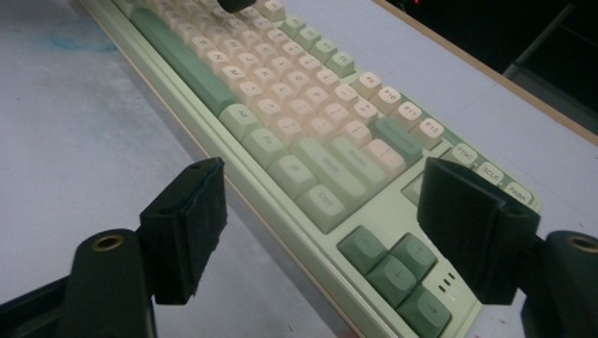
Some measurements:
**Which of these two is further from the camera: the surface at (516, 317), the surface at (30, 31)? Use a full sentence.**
Seen from the camera, of the surface at (516, 317) and the surface at (30, 31) the further one is the surface at (30, 31).

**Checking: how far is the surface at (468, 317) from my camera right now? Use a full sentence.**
The estimated depth of the surface at (468, 317) from the camera is 0.141m.

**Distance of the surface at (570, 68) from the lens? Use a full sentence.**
The range from the camera to the surface at (570, 68) is 1.266m.

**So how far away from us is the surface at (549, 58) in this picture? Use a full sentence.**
The surface at (549, 58) is at a depth of 1.300m.

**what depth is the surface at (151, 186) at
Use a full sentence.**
The z-distance from the camera to the surface at (151, 186) is 0.165m.

